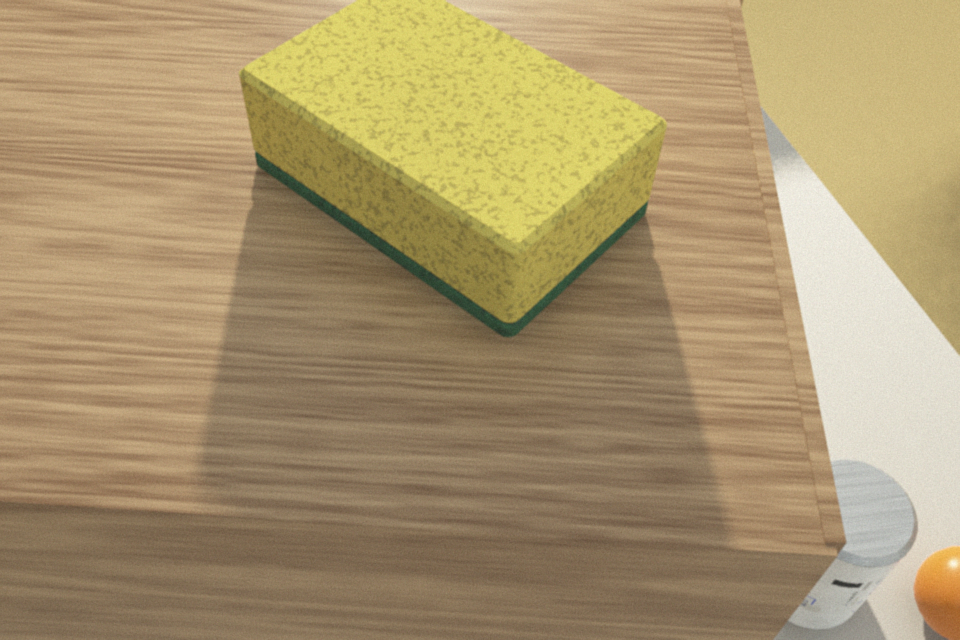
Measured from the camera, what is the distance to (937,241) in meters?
1.943

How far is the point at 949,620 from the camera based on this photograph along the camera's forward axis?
61.9 centimetres

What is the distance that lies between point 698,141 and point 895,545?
0.351m

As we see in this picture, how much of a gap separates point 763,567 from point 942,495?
0.547m

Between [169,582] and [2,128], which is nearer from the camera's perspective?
[169,582]

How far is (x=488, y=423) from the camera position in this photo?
10.32 inches

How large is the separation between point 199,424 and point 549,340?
101 millimetres

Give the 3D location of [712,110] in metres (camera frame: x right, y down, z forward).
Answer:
(0.084, -0.076, 0.348)

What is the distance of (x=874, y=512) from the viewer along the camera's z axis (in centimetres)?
58.5

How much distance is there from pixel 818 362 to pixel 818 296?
7.3cm

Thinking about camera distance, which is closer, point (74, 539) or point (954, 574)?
point (74, 539)

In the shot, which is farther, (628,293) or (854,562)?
(854,562)

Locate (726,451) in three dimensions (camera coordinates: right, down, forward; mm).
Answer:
(67, 36, 259)

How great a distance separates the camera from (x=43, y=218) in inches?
11.94

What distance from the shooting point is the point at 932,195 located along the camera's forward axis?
202.6 cm

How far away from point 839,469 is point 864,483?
0.054 feet

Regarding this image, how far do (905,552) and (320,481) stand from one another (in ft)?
1.471

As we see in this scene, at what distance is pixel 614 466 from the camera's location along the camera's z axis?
255mm

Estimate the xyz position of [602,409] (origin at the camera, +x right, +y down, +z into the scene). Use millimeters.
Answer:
(34, 25, 266)

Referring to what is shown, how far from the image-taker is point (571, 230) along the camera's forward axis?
0.269 metres

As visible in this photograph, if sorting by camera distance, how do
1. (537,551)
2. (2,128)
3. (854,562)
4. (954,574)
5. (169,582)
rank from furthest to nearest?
1. (954,574)
2. (854,562)
3. (2,128)
4. (169,582)
5. (537,551)

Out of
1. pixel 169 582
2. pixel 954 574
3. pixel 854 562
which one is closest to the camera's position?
pixel 169 582

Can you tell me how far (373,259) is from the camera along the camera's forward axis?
0.976 feet
